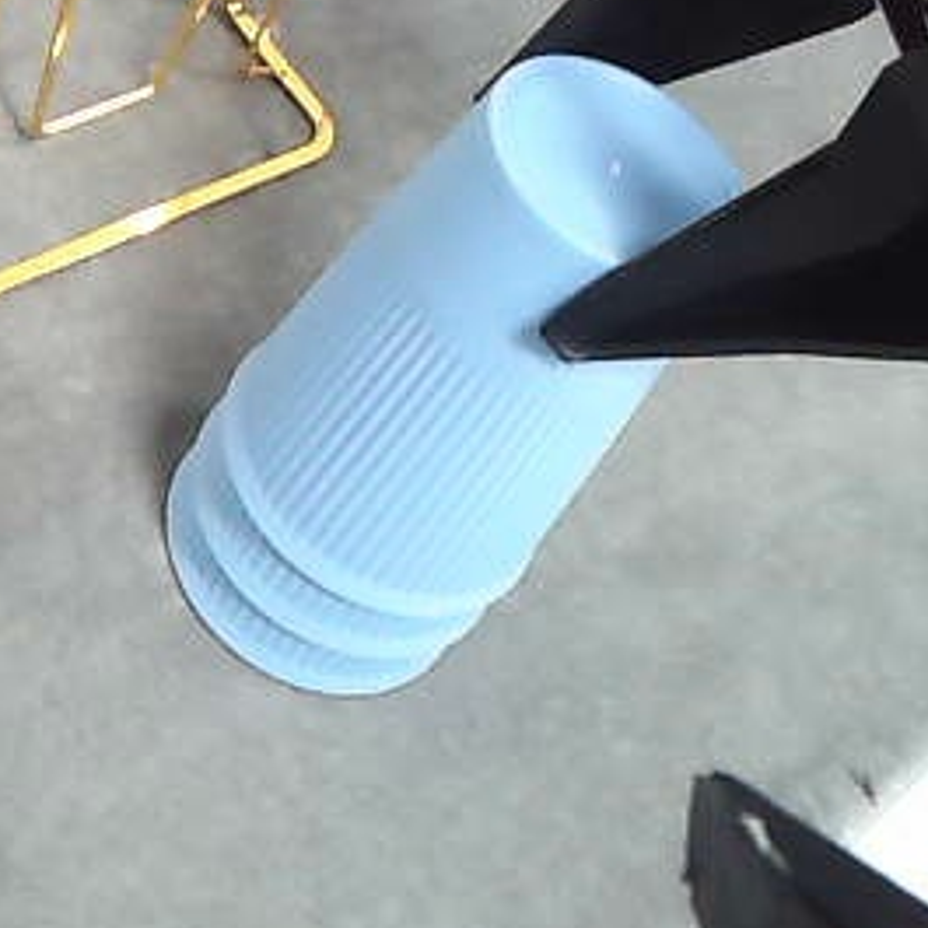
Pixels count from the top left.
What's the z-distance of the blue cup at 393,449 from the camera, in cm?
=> About 32.7 cm.
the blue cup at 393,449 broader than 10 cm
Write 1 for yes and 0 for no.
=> 0
